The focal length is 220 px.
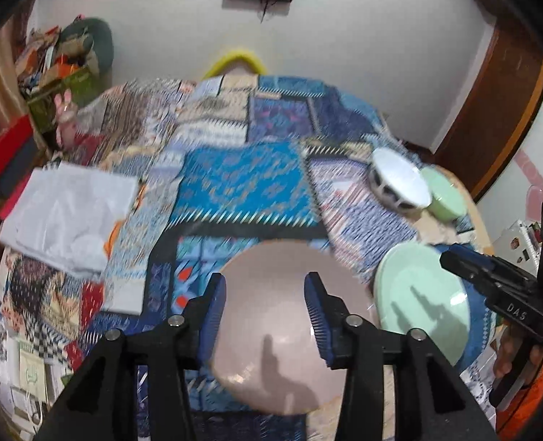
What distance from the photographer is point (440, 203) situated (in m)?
0.341

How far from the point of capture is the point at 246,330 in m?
0.175

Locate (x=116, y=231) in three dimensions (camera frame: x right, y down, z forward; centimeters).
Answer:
(-26.8, 1.9, 31.4)

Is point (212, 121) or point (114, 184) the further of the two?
point (212, 121)

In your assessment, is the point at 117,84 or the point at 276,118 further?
the point at 117,84

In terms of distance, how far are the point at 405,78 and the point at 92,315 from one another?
2.203 meters

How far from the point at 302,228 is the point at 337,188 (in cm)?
10.9

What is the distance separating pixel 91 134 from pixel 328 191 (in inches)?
32.13

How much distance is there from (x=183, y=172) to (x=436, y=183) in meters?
0.571

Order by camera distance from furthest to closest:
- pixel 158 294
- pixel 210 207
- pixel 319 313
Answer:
pixel 210 207, pixel 158 294, pixel 319 313

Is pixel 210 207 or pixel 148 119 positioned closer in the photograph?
pixel 210 207

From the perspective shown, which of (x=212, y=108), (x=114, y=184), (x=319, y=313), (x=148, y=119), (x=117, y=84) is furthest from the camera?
(x=117, y=84)

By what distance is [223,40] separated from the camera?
3.394 ft

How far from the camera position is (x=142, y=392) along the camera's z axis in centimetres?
13.7

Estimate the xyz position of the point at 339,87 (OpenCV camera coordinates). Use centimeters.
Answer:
(52.0, -100.4, 139.4)

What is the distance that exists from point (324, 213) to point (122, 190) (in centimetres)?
44.4

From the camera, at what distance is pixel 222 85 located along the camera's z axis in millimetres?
675

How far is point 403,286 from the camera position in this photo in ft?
0.808

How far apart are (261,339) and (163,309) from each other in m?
0.107

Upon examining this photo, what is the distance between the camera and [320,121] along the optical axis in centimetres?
63.3

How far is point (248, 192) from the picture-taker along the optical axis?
0.314 m

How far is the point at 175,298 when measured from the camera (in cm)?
20.8

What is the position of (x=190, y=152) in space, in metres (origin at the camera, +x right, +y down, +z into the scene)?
(-0.184, -0.155, 0.464)
